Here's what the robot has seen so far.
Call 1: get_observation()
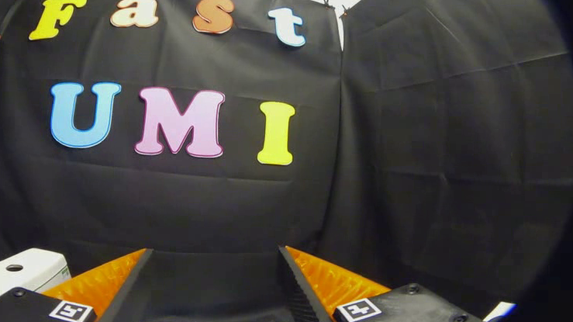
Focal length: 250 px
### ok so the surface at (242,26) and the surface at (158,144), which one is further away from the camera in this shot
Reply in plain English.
It would be the surface at (242,26).

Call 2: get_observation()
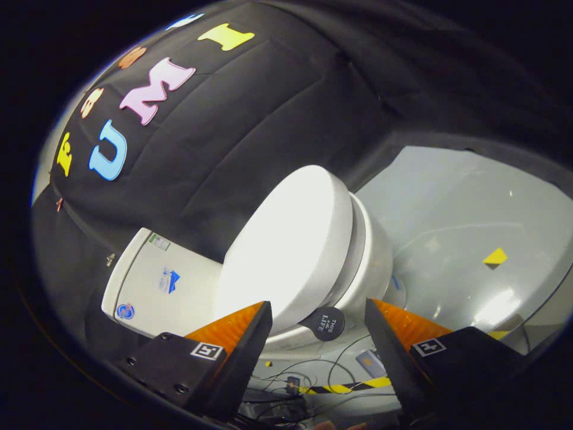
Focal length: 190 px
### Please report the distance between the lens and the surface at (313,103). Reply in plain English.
Approximately 760 mm.

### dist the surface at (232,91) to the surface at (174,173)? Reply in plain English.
Best guess: 509 mm.

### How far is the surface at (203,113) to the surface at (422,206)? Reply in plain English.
Just about 1023 mm.

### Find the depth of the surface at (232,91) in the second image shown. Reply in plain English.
Close to 648 mm.

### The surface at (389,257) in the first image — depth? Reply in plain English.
Its depth is about 870 mm.

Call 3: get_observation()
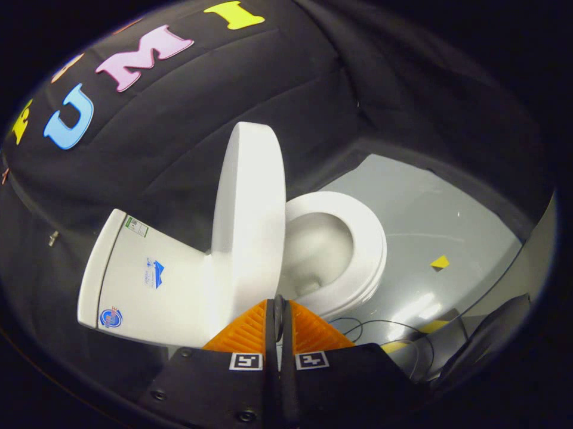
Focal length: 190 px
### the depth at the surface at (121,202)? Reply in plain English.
I'd estimate 679 mm.

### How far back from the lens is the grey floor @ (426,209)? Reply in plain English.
The camera is 718 mm from the grey floor @ (426,209).

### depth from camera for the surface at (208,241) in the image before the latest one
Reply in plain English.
About 1047 mm from the camera.

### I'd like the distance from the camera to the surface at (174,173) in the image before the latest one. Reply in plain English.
798 mm.

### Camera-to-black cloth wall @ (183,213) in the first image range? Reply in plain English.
The camera is 930 mm from the black cloth wall @ (183,213) in the first image.

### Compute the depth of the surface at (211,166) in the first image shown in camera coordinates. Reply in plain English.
The depth is 972 mm.

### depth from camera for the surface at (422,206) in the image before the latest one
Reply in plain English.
It's about 598 mm away.

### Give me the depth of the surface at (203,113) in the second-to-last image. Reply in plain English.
The depth is 678 mm.

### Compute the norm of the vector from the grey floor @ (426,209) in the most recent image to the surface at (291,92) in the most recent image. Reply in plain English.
approx 870 mm

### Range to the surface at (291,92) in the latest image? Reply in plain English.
707 mm, roughly.

